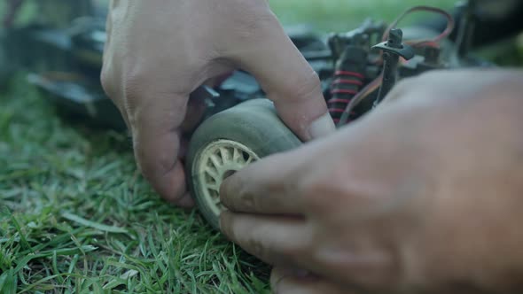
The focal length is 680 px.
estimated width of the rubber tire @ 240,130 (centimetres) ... 3.4
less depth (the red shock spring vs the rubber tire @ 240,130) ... rubber tire
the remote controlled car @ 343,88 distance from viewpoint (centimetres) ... 43.4
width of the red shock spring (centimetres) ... 1.6
